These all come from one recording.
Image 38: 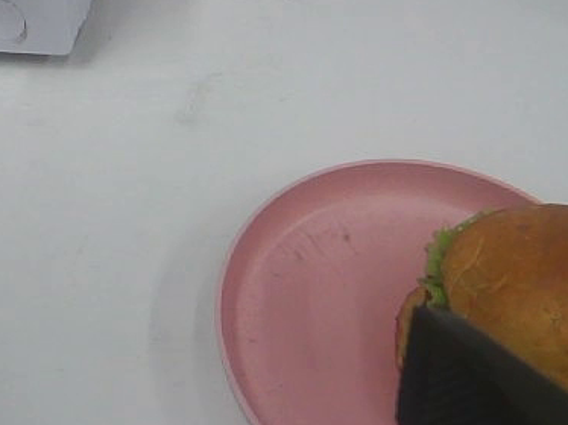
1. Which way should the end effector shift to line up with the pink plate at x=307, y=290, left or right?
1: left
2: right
2: right
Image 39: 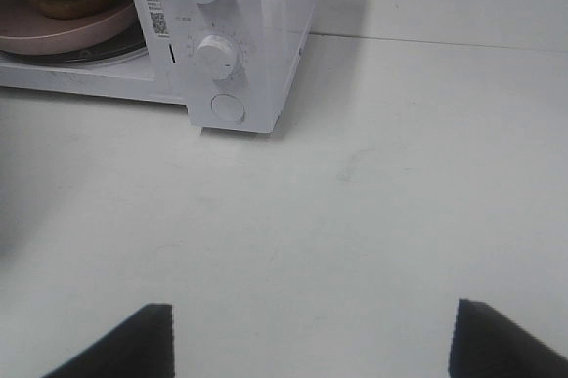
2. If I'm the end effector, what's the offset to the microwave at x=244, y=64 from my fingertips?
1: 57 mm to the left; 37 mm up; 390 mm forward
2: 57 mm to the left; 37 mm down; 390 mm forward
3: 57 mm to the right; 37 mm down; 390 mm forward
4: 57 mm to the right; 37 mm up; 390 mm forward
1: 57 mm to the left; 37 mm up; 390 mm forward
